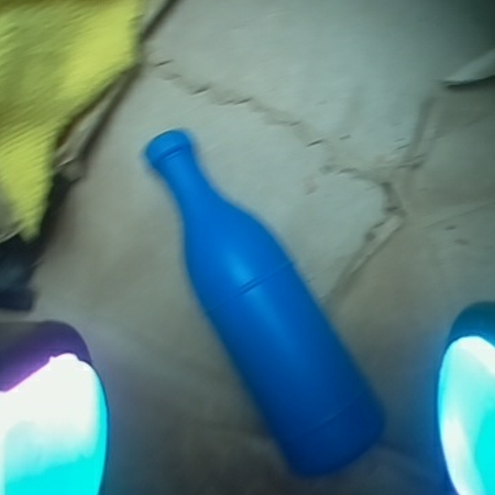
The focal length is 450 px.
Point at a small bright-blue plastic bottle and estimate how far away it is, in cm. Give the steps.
Position in the image: (263, 328)
Edges: (156, 137), (351, 462)
Span in pixels = √((351 − 156)² + (462 − 137)²) = 379 px
Physical span ≈ 11.4 cm
Distance from the camera = focal length × physical span ÷ span in pixels = 450 × 11.4 ÷ 379 = 13.5 cm
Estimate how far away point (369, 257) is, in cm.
15.1
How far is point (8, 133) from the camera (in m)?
0.13
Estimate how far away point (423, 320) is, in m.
0.15
